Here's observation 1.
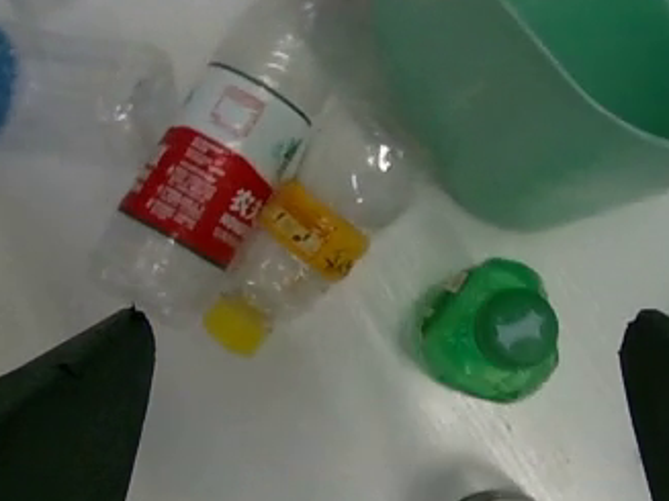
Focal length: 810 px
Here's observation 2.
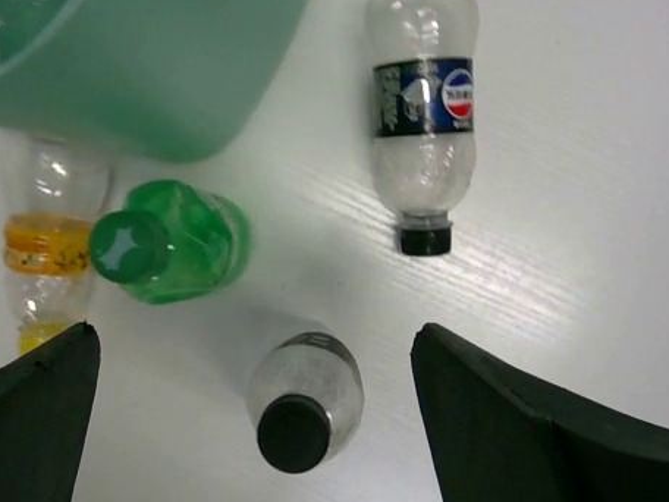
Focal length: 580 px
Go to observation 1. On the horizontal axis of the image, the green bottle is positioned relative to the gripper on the right.
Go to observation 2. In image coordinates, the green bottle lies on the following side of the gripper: left.
